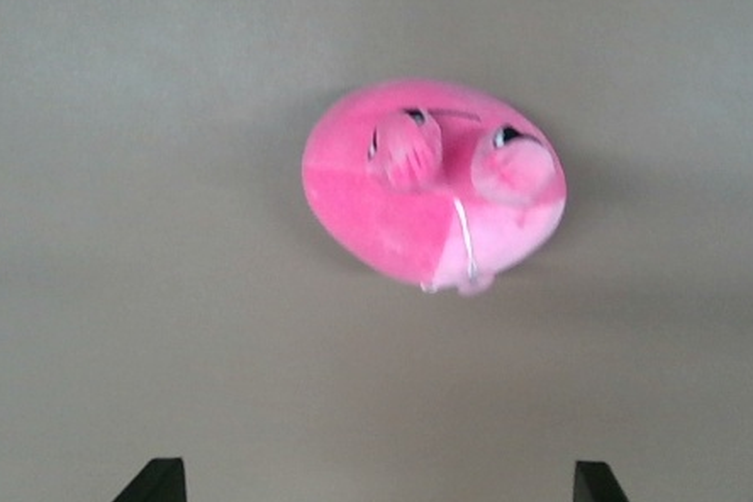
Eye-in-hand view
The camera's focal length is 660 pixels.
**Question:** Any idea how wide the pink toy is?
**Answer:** Approximately 0.178 meters.

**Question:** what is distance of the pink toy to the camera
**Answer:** Approximately 0.389 meters.

